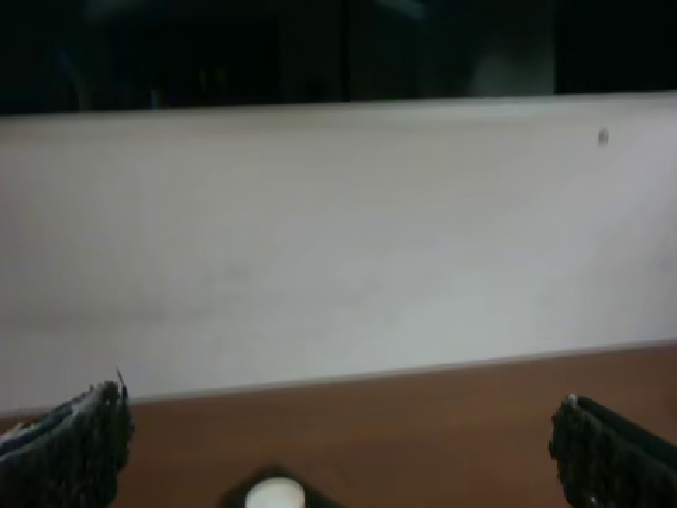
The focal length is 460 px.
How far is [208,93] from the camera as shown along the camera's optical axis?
0.590 meters

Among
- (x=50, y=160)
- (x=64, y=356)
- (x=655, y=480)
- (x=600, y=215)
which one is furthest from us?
(x=600, y=215)

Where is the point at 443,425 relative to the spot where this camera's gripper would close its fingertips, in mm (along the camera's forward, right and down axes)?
(461, 127, 176)

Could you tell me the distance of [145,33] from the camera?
56.8 centimetres

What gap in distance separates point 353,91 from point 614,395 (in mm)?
535

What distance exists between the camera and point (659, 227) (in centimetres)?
68.9

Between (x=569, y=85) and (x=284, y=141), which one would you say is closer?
(x=284, y=141)

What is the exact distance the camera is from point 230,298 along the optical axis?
629 millimetres

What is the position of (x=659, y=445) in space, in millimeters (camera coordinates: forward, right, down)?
(70, 51, 30)

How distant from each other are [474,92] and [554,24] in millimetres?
148

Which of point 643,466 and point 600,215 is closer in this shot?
point 643,466

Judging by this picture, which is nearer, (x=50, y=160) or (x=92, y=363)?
(x=50, y=160)

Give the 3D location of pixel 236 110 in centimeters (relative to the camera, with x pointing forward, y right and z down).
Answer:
(58.1, -12.8, -18.0)

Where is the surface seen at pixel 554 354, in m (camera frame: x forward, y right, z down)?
(0.715, 0.344, 0.160)

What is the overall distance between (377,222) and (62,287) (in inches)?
16.49

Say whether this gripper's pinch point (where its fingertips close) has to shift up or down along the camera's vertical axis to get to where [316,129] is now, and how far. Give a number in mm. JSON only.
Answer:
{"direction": "up", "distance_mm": 195}

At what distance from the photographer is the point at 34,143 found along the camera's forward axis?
1.817 ft

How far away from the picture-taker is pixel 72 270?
0.592 metres

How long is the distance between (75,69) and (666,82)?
0.818 metres

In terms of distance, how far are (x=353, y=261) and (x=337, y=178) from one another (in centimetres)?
11.7

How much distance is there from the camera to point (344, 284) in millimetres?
646

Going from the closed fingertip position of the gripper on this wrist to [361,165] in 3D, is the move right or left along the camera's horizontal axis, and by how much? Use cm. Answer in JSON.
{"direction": "right", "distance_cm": 3.0}

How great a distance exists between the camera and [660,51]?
654 mm

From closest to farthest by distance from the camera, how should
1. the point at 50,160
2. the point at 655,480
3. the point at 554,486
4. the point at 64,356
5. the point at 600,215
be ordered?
the point at 655,480 → the point at 554,486 → the point at 50,160 → the point at 64,356 → the point at 600,215

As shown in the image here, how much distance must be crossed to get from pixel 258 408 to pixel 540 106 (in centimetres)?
56.5

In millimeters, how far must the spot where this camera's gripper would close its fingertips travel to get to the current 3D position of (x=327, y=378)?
601

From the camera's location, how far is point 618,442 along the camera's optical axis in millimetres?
76
